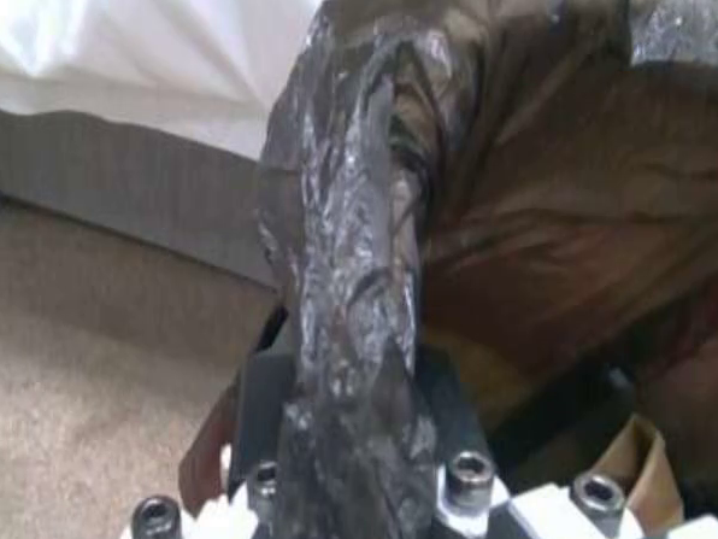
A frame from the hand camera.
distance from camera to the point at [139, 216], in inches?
Approx. 25 in.
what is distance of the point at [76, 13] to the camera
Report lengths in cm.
Approx. 37 cm.
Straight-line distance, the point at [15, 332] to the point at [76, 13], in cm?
Approx. 36 cm.
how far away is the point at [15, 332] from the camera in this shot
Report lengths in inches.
Approx. 24 in.
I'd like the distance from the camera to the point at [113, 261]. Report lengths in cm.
Approx. 69 cm.
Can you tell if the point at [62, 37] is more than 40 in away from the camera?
No.
